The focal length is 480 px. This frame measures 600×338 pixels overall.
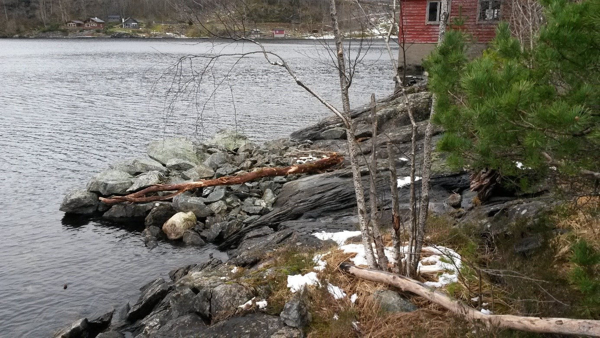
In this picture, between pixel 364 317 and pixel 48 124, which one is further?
pixel 48 124

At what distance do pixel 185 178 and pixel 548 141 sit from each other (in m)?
14.7

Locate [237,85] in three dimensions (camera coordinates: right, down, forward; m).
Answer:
(-5.69, -7.68, 43.97)

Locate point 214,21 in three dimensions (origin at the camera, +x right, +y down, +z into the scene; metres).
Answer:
(-1.14, -1.95, 6.38)

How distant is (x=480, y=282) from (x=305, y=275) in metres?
2.62

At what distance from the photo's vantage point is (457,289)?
609cm

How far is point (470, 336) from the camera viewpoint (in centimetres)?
509

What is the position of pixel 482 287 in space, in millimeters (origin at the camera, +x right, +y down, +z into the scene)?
(2341, 1510, 6141)

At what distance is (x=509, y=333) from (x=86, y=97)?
38612mm

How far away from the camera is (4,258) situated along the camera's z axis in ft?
41.8

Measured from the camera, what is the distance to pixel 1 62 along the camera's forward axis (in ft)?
197

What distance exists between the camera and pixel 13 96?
37.0 meters

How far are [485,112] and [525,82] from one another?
392 millimetres

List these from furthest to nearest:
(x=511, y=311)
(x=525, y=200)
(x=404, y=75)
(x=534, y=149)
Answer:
(x=525, y=200)
(x=404, y=75)
(x=511, y=311)
(x=534, y=149)

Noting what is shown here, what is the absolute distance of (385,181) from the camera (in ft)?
43.3

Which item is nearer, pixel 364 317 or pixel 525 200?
pixel 364 317

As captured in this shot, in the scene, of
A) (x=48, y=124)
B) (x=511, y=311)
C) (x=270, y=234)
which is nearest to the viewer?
(x=511, y=311)

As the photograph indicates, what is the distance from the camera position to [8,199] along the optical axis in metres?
17.2

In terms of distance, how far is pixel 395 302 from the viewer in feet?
20.3

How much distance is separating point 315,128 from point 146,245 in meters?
13.5

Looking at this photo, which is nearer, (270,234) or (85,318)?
(85,318)

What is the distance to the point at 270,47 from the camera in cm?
7569

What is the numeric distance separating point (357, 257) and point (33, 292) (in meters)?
7.92
